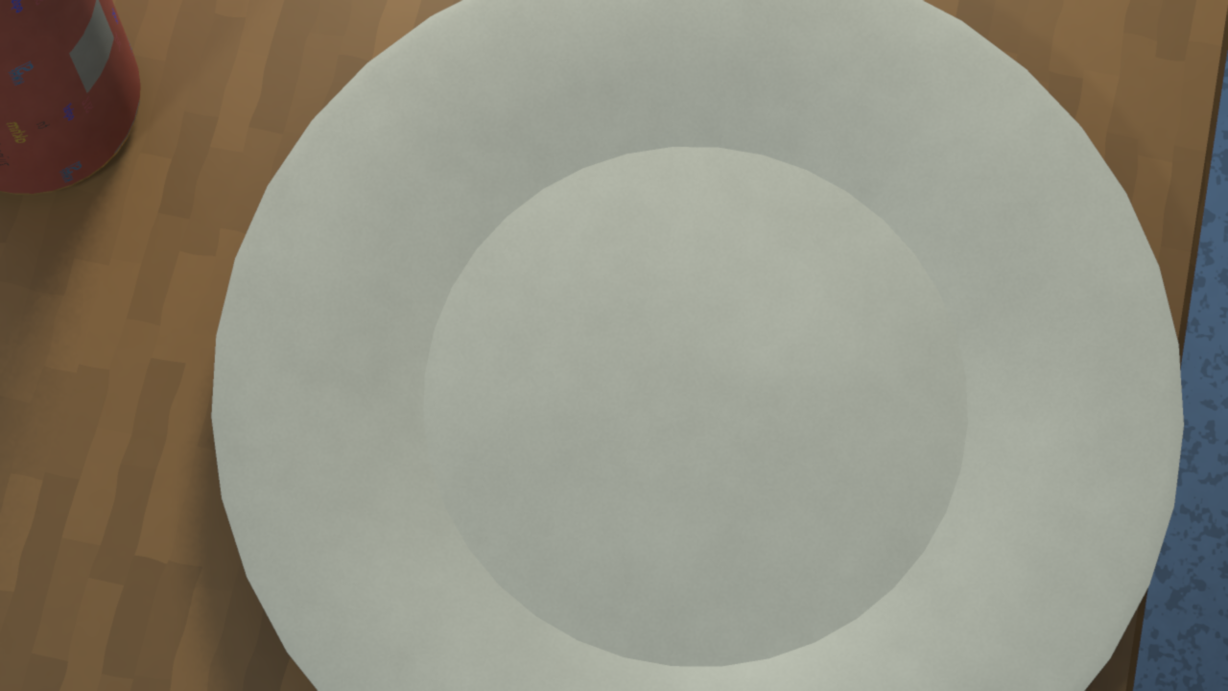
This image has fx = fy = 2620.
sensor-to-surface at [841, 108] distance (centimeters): 64
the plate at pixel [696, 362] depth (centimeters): 63
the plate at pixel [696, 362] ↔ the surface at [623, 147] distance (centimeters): 6
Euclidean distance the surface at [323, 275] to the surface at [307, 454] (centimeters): 4
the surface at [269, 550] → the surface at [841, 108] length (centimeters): 18
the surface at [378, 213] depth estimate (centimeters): 63
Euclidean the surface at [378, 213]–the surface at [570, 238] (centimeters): 5
